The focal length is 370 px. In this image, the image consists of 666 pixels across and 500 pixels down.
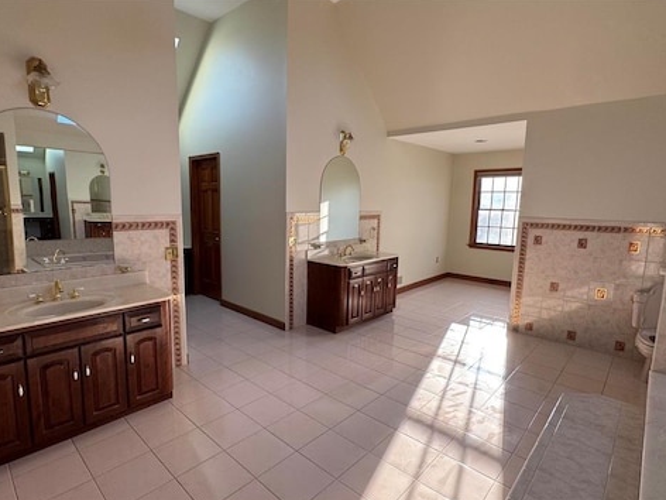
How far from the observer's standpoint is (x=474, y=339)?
4.12 meters

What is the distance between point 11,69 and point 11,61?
5 centimetres

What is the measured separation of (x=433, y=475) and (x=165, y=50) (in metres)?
3.42

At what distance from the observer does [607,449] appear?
85.7 inches

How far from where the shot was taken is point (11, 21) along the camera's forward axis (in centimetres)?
212

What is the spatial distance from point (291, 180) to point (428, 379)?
2330mm

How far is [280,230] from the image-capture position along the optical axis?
4058 mm

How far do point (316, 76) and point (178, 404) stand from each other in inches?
135

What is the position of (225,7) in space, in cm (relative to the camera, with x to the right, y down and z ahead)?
(-123, -273, 415)

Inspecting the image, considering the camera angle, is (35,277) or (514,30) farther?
(514,30)

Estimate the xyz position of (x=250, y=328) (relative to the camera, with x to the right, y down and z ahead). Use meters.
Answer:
(-0.96, 0.90, 4.22)

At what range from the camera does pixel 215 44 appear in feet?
14.9

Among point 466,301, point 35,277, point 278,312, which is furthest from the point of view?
point 466,301

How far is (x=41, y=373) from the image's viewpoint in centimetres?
200

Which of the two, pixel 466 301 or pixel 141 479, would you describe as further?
pixel 466 301

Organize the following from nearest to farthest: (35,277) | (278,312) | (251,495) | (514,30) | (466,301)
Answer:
(251,495) → (35,277) → (514,30) → (278,312) → (466,301)

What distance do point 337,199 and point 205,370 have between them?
2.46 m

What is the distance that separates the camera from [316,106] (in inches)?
162

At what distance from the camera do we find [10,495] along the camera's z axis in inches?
69.6

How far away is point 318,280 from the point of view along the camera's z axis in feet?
13.8

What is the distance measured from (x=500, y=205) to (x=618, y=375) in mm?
3709

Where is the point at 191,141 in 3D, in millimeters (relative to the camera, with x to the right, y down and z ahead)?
(-2004, -1512, 5124)

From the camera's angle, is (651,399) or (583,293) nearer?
(651,399)
